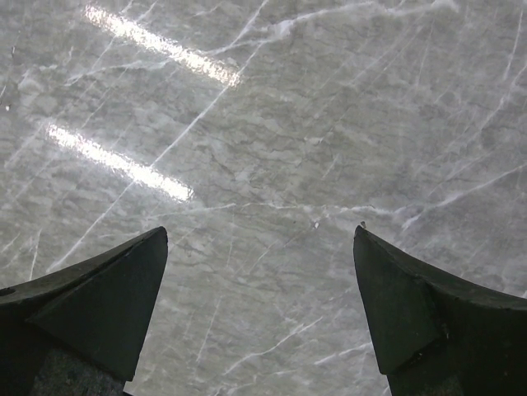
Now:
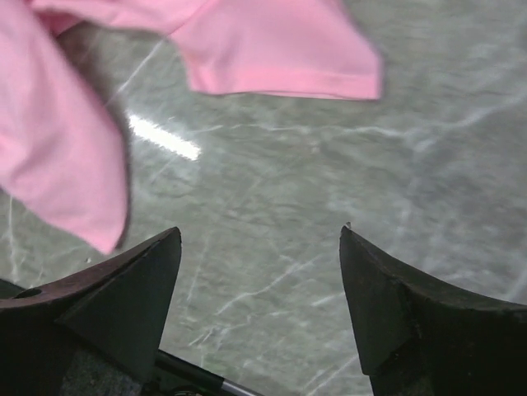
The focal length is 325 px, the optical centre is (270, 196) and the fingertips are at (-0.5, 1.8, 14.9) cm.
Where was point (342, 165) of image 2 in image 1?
[341, 238]
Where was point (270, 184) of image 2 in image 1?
[276, 254]
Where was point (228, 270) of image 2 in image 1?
[236, 331]
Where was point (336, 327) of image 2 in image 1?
[337, 384]
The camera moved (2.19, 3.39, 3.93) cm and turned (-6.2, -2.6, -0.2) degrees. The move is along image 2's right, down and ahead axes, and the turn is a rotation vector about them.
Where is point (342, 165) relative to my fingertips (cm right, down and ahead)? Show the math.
In image 1: (341, 238)
Lens distortion: small
Without the rotation = (341, 238) rotated by (6.2, 2.6, 0.2) degrees = (356, 203)
Disparity in y = 203 − 165 = 38 px
Pixels from centre = 203 − 196 = 7 px
Depth = (focal length × move down − pixels from centre × move ahead) / disparity = (325 × 3.39 − 7 × 3.93) / 38 = (1101.75 − 27.51) / 38 = 1074.24 / 38 = 28.3 cm
Right of the camera = (x − centre x) × depth / focal length = (342 − 270) × 28.3 / 325 = 6.3 cm
Down from the camera = (y − centre y) × depth / focal length = (165 − 196) × 28.3 / 325 = -2.7 cm
From the fingertips = (right, down, depth) − fingertips = (6.3, -2.7, 28.3) − (-0.5, 1.8, 14.9) = (6.8, -4.5, 13.4) cm
Between the fingers? no
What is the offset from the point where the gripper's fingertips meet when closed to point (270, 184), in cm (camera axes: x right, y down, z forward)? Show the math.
In image 1: (276, 254)
Lens distortion: small
Without the rotation = (276, 254) rotated by (6.2, 2.6, 0.2) degrees = (290, 218)
Disparity in y = 218 − 184 = 34 px
Pixels from centre = 218 − 196 = 22 px
Depth = (focal length × move down − pixels from centre × move ahead) / disparity = (325 × 3.39 − 22 × 3.93) / 34 = (1101.75 − 86.46) / 34 = 1015.29 / 34 = 29.9 cm
Right of the camera = (x − centre x) × depth / focal length = (270 − 270) × 29.9 / 325 = 0.0 cm
Down from the camera = (y − centre y) × depth / focal length = (184 − 196) × 29.9 / 325 = -1.1 cm
From the fingertips = (right, down, depth) − fingertips = (0.0, -1.1, 29.9) − (-0.5, 1.8, 14.9) = (0.5, -2.9, 15.0) cm
Between the fingers? no
